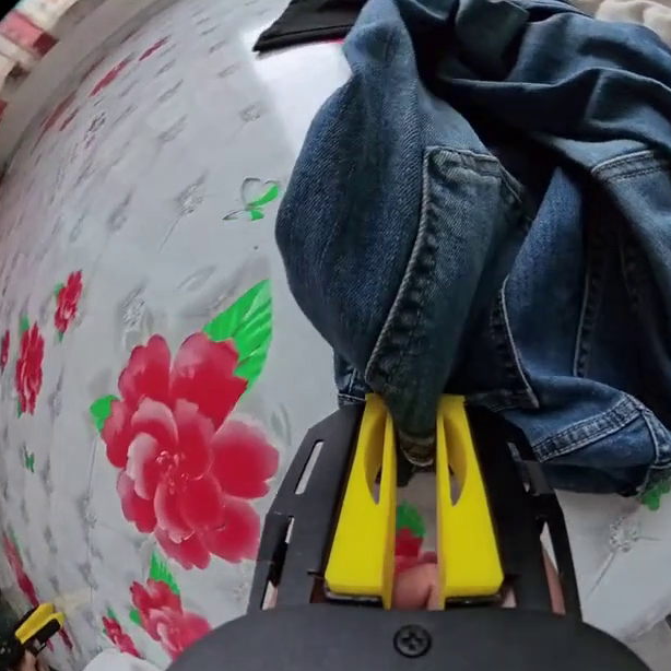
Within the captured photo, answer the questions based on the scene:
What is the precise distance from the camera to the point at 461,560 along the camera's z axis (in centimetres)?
5.0

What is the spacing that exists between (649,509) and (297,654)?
10.26 inches

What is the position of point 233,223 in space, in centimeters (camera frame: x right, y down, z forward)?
(-9.0, -9.8, 26.2)

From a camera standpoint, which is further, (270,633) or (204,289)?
(204,289)

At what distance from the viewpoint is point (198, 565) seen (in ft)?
0.699

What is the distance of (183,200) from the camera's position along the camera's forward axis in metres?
0.292

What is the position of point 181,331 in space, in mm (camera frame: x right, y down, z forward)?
(-132, -8, 254)

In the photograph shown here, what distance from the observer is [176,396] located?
24.4 centimetres

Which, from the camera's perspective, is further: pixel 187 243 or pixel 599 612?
pixel 187 243

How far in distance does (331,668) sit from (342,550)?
2.8cm

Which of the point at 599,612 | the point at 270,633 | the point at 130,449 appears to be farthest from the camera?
the point at 130,449

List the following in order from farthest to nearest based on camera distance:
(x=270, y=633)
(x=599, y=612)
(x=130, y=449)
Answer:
(x=130, y=449) > (x=599, y=612) > (x=270, y=633)

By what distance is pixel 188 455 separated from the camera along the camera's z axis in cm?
23.1

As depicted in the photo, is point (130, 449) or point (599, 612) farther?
point (130, 449)

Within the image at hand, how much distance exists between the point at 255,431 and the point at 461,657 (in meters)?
0.204

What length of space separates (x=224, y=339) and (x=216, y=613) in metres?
0.248

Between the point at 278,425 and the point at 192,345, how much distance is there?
0.335 feet

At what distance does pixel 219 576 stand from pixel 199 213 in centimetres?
32.3

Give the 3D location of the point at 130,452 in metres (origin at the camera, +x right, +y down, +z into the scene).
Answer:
(-0.204, 0.098, 0.254)

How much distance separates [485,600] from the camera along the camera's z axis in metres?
0.043

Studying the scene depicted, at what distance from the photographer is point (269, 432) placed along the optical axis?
0.696ft

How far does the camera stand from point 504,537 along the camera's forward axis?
5.2 centimetres

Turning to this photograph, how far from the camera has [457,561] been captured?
1.98 inches
